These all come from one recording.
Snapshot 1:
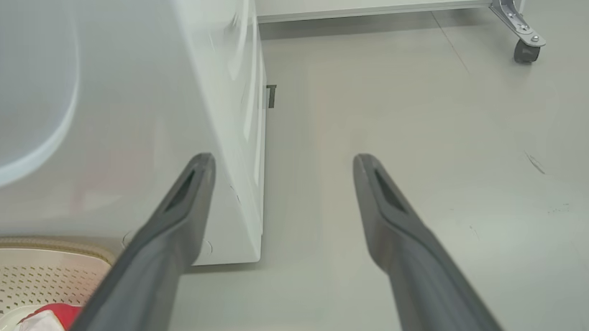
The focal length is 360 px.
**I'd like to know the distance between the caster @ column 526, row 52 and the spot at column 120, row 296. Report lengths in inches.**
approx. 36.6 in

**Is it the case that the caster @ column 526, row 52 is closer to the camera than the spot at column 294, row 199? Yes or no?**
no

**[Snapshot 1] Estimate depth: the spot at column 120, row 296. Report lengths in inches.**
approx. 2.5 in

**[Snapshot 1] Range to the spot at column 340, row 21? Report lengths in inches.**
approx. 39.9 in

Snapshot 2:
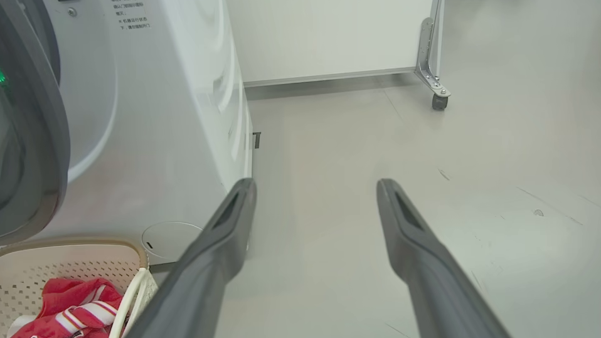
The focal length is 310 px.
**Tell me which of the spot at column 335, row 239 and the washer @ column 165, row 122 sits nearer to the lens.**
the washer @ column 165, row 122

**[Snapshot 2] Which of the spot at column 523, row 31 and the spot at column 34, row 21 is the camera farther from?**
the spot at column 523, row 31

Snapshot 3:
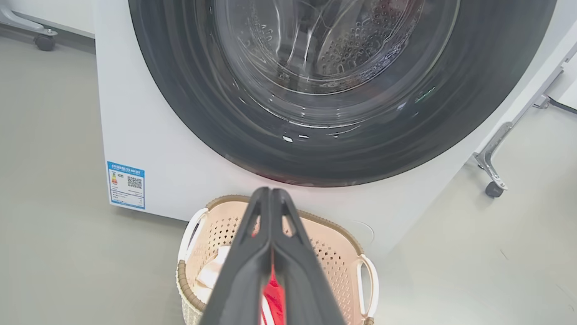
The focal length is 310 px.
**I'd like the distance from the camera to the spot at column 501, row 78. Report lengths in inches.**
approx. 15.2 in

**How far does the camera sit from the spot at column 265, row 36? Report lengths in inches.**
approx. 17.1 in

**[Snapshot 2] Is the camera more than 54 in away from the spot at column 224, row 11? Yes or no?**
no

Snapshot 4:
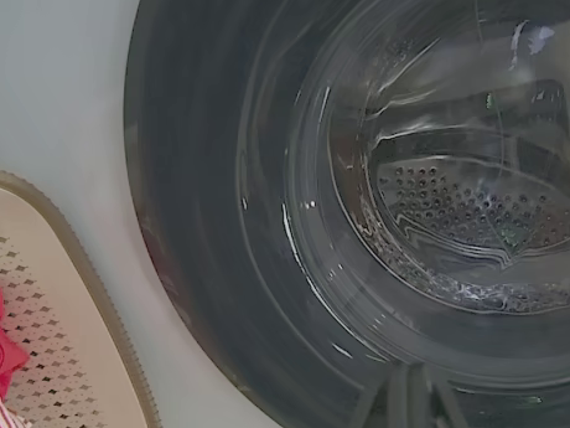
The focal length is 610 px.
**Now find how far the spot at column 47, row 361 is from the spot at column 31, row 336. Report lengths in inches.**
approx. 0.8 in

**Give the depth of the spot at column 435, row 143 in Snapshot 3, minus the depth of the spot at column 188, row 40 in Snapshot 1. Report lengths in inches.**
7.8 in

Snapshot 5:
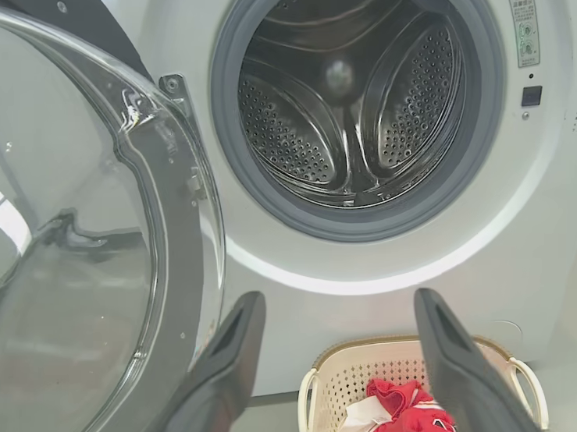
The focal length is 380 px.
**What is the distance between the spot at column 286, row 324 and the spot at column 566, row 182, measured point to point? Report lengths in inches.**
approx. 16.6 in

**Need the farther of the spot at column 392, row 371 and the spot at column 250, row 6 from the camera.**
the spot at column 392, row 371

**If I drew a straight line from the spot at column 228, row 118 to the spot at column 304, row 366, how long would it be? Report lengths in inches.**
approx. 14.9 in

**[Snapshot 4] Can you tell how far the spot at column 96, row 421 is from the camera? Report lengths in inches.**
approx. 16.3 in

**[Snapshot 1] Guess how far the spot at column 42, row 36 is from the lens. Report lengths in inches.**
approx. 9.5 in

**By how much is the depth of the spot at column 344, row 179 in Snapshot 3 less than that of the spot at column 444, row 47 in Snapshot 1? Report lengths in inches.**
15.4 in

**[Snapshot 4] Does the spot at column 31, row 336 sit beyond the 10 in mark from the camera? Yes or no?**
yes

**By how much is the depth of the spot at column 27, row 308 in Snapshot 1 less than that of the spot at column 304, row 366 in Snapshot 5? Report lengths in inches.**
5.3 in

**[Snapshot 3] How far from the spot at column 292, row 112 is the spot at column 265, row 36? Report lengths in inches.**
approx. 4.6 in

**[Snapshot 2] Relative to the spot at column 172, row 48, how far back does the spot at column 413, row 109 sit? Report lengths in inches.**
approx. 25.4 in

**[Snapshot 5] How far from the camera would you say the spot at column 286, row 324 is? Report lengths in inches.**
approx. 22.1 in

